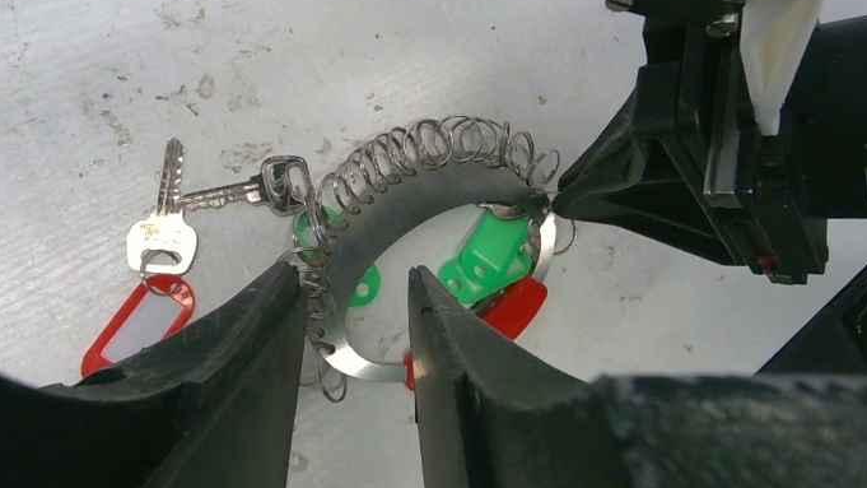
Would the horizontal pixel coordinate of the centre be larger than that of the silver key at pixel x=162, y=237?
yes
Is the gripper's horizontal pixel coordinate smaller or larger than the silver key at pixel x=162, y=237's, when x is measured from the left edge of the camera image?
larger
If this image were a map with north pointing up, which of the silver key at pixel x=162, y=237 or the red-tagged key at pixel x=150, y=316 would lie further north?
the silver key
